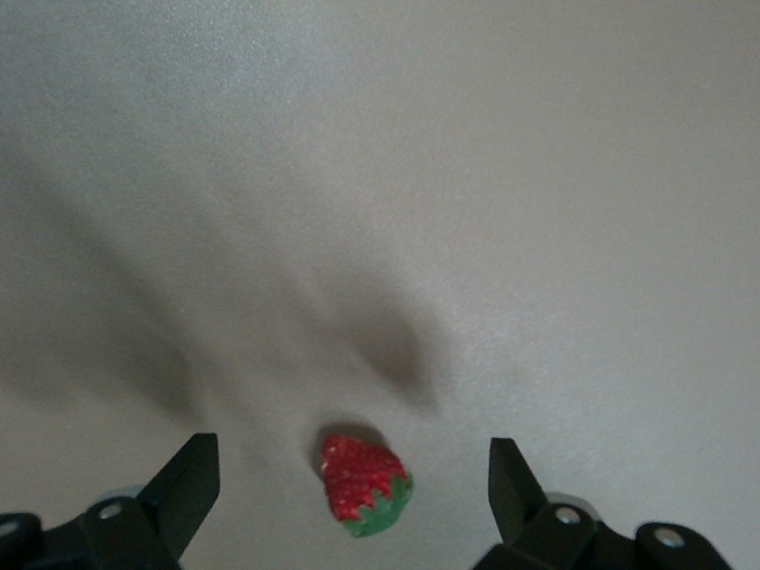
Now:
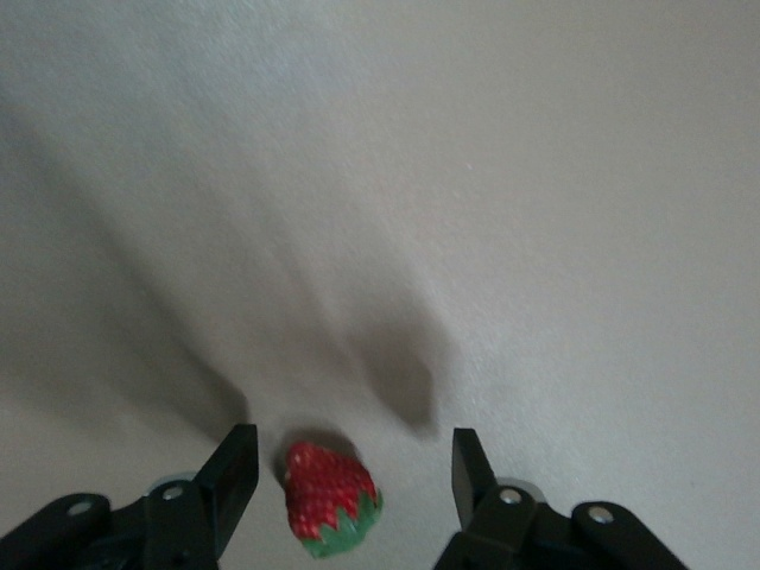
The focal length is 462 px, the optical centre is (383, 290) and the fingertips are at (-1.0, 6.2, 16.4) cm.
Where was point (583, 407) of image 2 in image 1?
[592, 384]
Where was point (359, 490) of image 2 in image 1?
[391, 474]
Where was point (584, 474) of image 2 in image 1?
[598, 447]
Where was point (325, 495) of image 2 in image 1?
[361, 480]
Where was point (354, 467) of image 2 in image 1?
[384, 453]
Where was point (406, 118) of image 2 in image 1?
[401, 127]
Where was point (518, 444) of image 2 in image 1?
[534, 423]
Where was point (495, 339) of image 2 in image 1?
[504, 326]
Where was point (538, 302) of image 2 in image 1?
[542, 290]
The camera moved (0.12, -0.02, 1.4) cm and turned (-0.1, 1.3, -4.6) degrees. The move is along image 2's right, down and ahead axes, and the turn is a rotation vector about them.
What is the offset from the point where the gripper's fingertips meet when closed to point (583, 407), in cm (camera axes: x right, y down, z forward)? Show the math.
Match in image 1: (592, 384)
Lens distortion: small
Without the rotation = (592, 384) rotated by (0.1, -1.3, 4.6) degrees = (571, 398)
Shift in x = 571 - 583 = -12 px
Pixels from centre = 571 - 383 = 188 px
Depth = (focal length * move right - pixels from centre * move ahead) / shift = (462 * 0.12 - 188 * 1.4) / (-12) = (55.44 - 263.2) / (-12) = -207.76 / (-12) = 17.3 cm
Right of the camera = (x - centre x) * depth / focal length = (583 - 383) * 17.3 / 462 = 7.5 cm
Down from the camera = (y - centre y) * depth / focal length = (407 - 290) * 17.3 / 462 = 4.4 cm
From the fingertips = (right, down, depth) - fingertips = (7.5, 4.4, 17.3) - (-1.0, 6.2, 16.4) = (8.5, -1.8, 0.9) cm
If I closed now, would that point be between the fingertips? no
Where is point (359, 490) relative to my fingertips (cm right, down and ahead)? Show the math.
Match in image 1: (391, 474)
Lens distortion: small
Without the rotation = (391, 474) rotated by (0.1, -1.3, 4.6) degrees = (366, 473)
Shift in y = 473 - 490 = -17 px
Pixels from centre = 473 - 290 = 183 px
Depth = (focal length * move down - pixels from centre * move ahead) / shift = (462 * (-0.02) - 183 * 1.4) / (-17) = (-9.24 - 256.2) / (-17) = -265.44 / (-17) = 15.6 cm
Right of the camera = (x - centre x) * depth / focal length = (359 - 383) * 15.6 / 462 = -0.8 cm
Down from the camera = (y - centre y) * depth / focal length = (490 - 290) * 15.6 / 462 = 6.8 cm
From the fingertips = (right, down, depth) - fingertips = (-0.8, 6.8, 15.6) - (-1.0, 6.2, 16.4) = (0.2, 0.6, -0.8) cm
If I closed now, would that point be between the fingertips? yes
